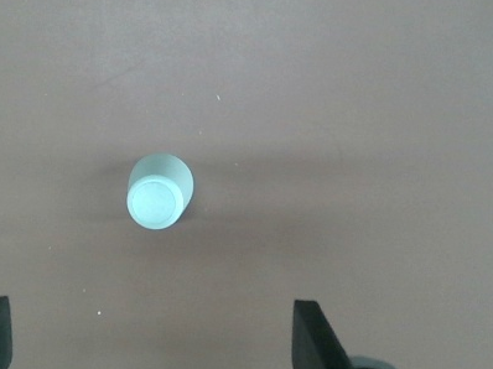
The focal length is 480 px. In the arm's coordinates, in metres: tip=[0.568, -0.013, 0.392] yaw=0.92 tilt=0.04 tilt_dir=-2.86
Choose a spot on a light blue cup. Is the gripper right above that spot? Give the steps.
Light blue cup: at (162, 181)
Going straight down, the gripper lands at: (186, 156)
Gap right in the picture ~ -0.022 m
Gap up in the picture ~ -0.014 m
Picture right, in the arm's axes = (cos(yaw), sin(yaw)) = (cos(0.92), sin(0.92)) = (0.606, 0.796)
Picture up, in the arm's axes = (-sin(yaw), cos(yaw)) = (-0.796, 0.606)
Move = gap right * picture right + gap up * picture up = -0.022 * (0.606, 0.796) + (-0.014) * (-0.796, 0.606) = (-0.002, -0.026) m
Goal = tip + move = (0.568, -0.013) + (-0.002, -0.026) = (0.566, -0.039) m
Distance to move = sqrt((-0.002)**2 + (-0.026)**2) = 0.026 m
Lined up (within 0.02 m)? 0.026 >= 0.02, so no
